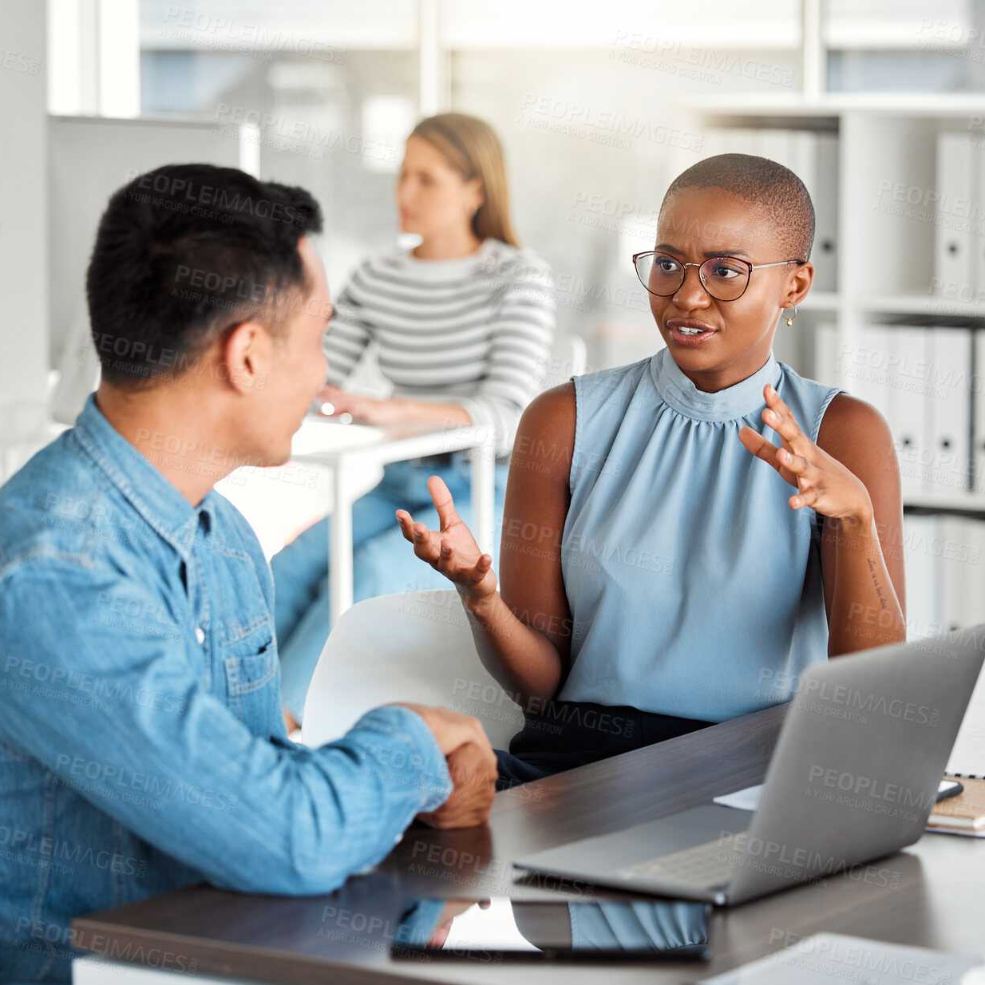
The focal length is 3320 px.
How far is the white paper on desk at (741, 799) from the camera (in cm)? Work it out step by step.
Opposite edges: (713, 802), (763, 787)
True size ≈ 5.7 cm
Size in the image = √((763 − 713)² + (802 − 787)²) = 52 px
Depth = focal length × true size ÷ size in the image = 3320 × 5.7 ÷ 52 = 363.9 cm
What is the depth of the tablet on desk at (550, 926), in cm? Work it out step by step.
Opposite edges: (394, 929), (708, 927)
True size ≈ 27.1 cm
Size in the image = √((708 − 394)² + (929 − 927)²) = 314 px
Depth = focal length × true size ÷ size in the image = 3320 × 27.1 ÷ 314 = 286.5 cm
